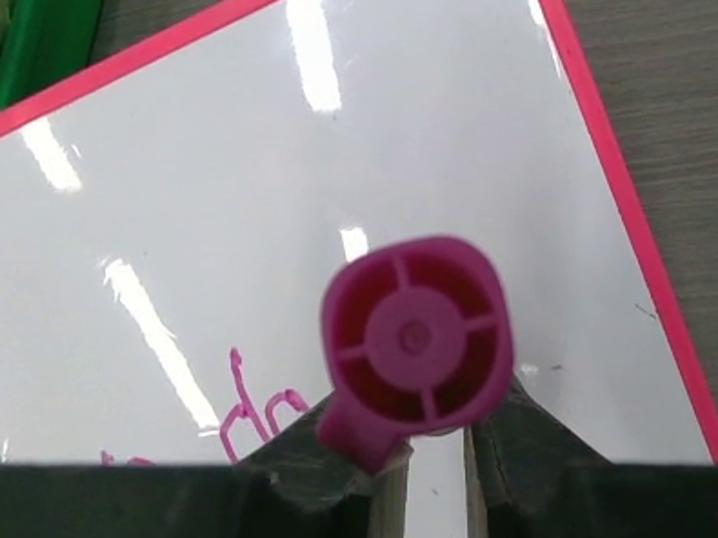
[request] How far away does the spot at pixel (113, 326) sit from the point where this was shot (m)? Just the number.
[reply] 0.212
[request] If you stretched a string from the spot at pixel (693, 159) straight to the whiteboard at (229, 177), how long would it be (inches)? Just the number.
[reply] 8.6
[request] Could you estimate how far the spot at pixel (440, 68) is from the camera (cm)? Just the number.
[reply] 17.8
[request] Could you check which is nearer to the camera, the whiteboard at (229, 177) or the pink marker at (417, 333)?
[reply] pink marker
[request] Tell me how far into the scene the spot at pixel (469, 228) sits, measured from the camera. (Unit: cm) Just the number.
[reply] 18.6
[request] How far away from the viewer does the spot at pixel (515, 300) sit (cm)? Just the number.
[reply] 18.9
